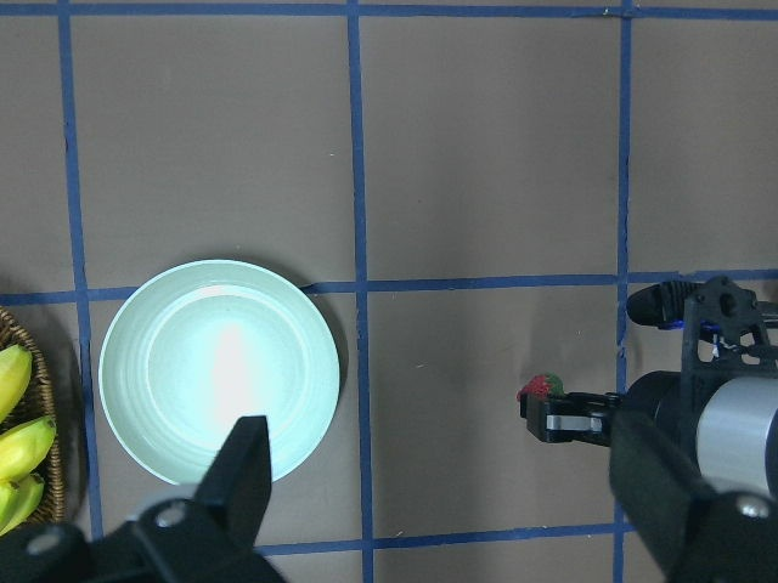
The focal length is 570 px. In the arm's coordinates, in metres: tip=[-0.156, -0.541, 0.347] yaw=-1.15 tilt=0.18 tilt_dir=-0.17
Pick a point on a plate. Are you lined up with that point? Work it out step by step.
Plate: pixel (216, 340)
Spot straight below the gripper: (381, 311)
Error right in the image ≈ -0.142 m
Error up in the image ≈ -0.022 m
Image right, in the arm's axes = (cos(yaw), sin(yaw)) = (cos(-1.15), sin(-1.15)) = (0.408, -0.913)
Image up, in the arm's axes = (-sin(yaw), cos(yaw)) = (0.913, 0.408)
Move = error right * image right + error up * image up = -0.142 * (0.408, -0.913) + (-0.022) * (0.913, 0.408) = (-0.078, 0.121) m
Goal = tip + move = (-0.156, -0.541) + (-0.078, 0.121) = (-0.234, -0.420) m
Length of the move = sqrt((-0.078)^2 + 0.121^2) = 0.144 m
Lined up (within 0.02 m)? 0.144 >= 0.02, so no
